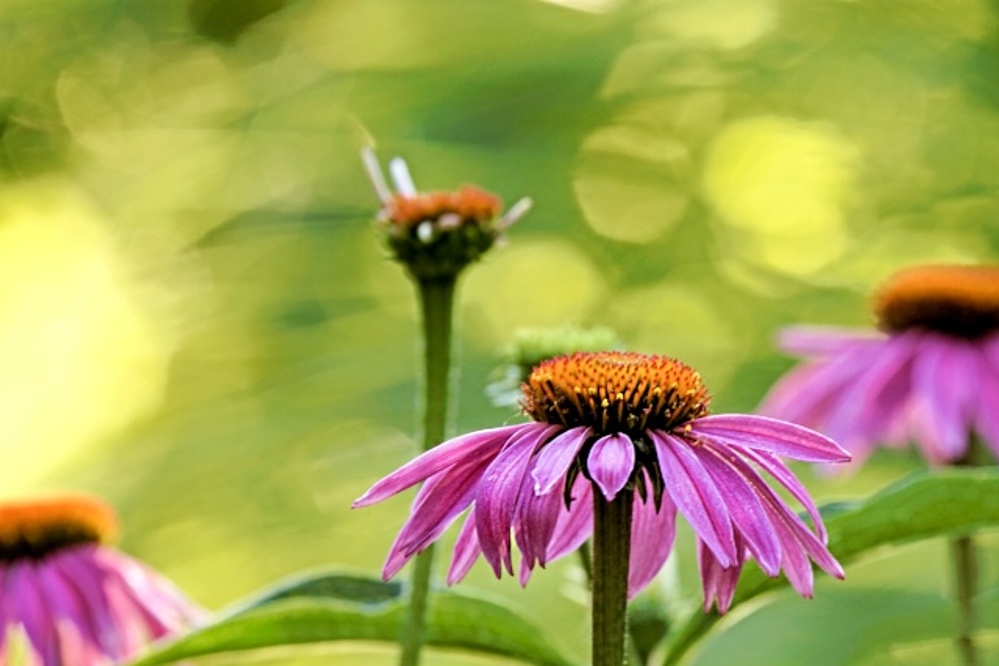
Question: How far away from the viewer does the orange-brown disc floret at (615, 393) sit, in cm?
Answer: 43.1

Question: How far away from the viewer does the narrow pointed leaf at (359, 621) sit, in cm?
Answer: 52.2

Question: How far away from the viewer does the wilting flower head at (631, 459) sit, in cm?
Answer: 41.2

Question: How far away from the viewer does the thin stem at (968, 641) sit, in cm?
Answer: 62.7

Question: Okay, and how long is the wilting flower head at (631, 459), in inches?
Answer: 3.0

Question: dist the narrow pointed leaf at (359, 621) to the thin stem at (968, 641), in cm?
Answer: 18.1

